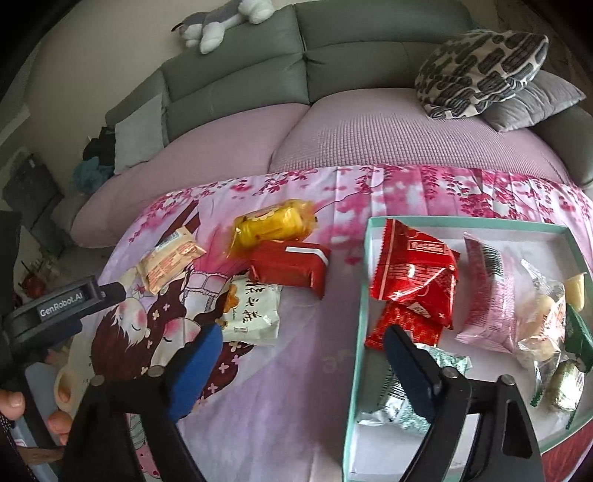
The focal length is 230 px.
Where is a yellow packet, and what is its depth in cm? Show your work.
Location: (274, 226)
Edge pixels: (231, 238), (315, 215)
Size in pixels = sqrt((315 - 231)^2 + (238 - 215)^2) = 87 px
Physical size: about 9.7 cm
Distance = focal length * physical size / size in pixels = 230 * 9.7 / 87 = 25.6 cm
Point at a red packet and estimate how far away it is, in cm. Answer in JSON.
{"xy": [289, 268], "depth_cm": 19.9}
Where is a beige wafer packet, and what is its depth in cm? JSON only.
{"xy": [169, 259], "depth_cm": 25.2}
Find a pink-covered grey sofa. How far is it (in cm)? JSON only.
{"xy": [333, 148], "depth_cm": 38.6}
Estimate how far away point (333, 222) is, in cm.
26.6
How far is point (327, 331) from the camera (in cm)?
19.1
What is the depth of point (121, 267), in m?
0.328
